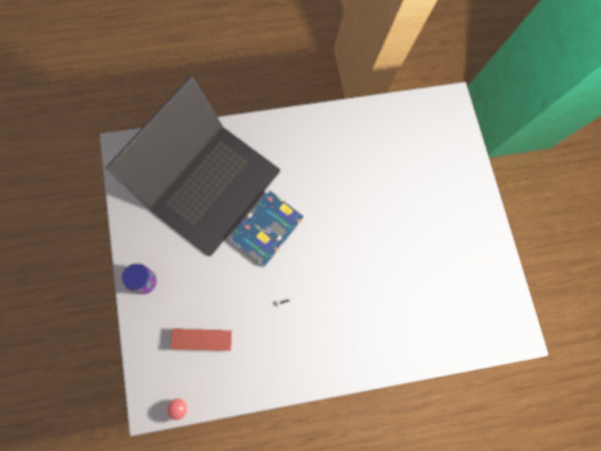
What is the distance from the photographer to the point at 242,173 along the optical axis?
59.12 inches

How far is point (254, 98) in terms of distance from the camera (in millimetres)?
2347

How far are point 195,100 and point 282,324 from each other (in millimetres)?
701

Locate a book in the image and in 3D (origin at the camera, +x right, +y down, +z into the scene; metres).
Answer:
(267,228), at (-0.101, 0.010, 1.447)

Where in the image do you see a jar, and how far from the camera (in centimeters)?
[139, 278], 128.9 centimeters

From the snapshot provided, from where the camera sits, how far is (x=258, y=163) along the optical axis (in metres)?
1.515

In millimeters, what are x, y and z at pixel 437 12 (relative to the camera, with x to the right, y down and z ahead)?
(709, -1110, 2569)

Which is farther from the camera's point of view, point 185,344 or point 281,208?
point 281,208

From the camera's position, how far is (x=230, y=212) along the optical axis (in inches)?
57.81

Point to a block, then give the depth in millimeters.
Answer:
(201, 340), 1353 millimeters

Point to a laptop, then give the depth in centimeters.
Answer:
[192, 169], 148.8 centimeters

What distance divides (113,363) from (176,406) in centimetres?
84.7

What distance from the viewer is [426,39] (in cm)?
252.3

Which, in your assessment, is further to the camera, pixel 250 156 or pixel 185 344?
pixel 250 156

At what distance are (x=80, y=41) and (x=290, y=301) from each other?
5.864 ft

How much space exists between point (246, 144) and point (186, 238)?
355 millimetres

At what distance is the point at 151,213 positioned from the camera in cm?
145.4

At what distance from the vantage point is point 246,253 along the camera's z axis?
1453 millimetres

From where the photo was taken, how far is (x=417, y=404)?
2087 millimetres

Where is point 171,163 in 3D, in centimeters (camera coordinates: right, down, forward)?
(-38.7, -18.5, 142.9)
